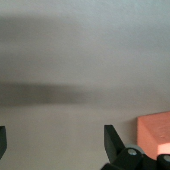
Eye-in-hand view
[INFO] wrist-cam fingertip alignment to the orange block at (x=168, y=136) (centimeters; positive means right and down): 14.8, 3.8
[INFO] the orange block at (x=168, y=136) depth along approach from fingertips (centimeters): 5.1
